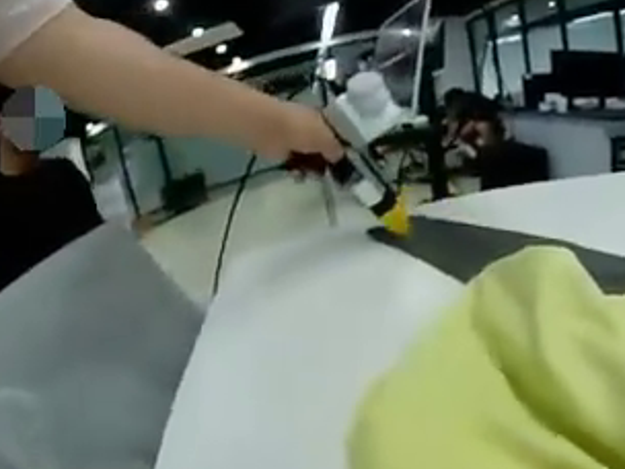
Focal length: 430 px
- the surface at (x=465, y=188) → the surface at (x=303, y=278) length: 3.45 m
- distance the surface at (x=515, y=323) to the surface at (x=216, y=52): 6.66 m
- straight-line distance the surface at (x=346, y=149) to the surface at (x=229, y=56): 6.45 m
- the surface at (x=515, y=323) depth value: 0.22 m
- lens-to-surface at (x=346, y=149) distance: 0.48 m
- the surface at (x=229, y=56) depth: 6.20 m
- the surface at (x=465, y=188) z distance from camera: 3.65 m
